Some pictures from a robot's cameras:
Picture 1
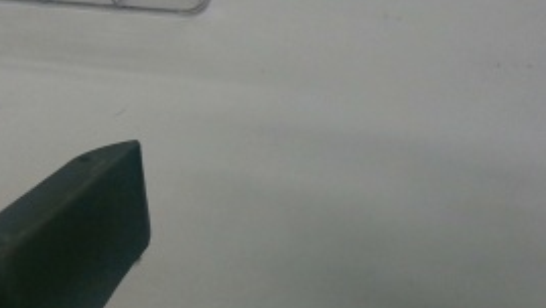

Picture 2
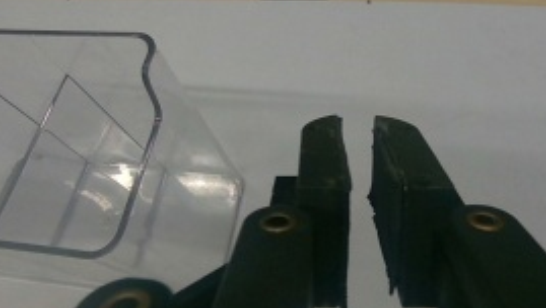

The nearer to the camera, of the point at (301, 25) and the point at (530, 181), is the point at (530, 181).
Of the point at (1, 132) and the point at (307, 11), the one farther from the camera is the point at (307, 11).
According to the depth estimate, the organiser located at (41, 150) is 9.0 in from the camera.
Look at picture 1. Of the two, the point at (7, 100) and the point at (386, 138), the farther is the point at (7, 100).
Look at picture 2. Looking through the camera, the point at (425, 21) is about 9.3 in away.
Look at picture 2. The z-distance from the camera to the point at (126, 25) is 11.1 in.
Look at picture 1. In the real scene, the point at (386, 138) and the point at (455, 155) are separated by 1.0 in, point to point.
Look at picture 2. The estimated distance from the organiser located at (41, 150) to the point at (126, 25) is 3.8 in.
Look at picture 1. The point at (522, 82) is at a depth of 6.3 in.
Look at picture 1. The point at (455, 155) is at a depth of 5.9 in.
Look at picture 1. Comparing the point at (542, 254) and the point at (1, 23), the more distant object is the point at (1, 23).
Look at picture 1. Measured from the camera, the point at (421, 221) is 5.5 in away.
